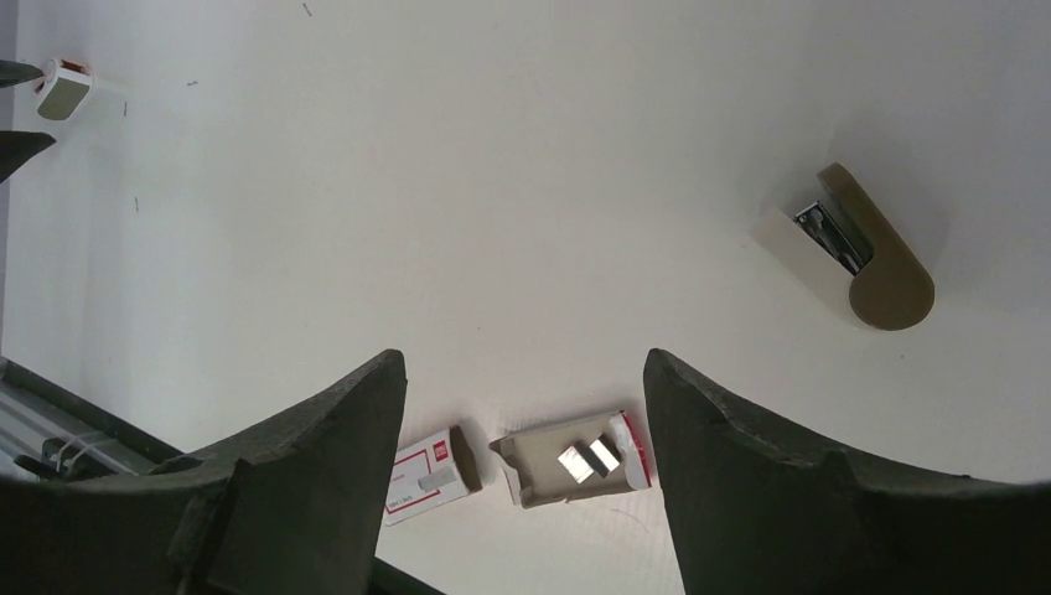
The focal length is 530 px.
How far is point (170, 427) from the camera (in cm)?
44.6
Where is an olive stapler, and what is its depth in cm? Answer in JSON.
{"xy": [860, 252], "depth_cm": 20.2}
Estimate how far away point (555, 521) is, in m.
0.280
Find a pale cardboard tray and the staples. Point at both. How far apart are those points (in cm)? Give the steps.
Pale cardboard tray: pixel (533, 474), depth: about 28.5 cm
Staples: pixel (583, 459), depth: about 26.9 cm
Offset across the image: about 2.8 cm
Depth offset = 28.5 - 26.9 = 1.6 cm
Distance = sqrt(offset across the image^2 + depth offset^2) = sqrt(2.8^2 + 1.6^2) = 3.2 cm
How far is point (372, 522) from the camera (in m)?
0.116
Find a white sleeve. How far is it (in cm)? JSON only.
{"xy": [431, 480], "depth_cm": 29.7}
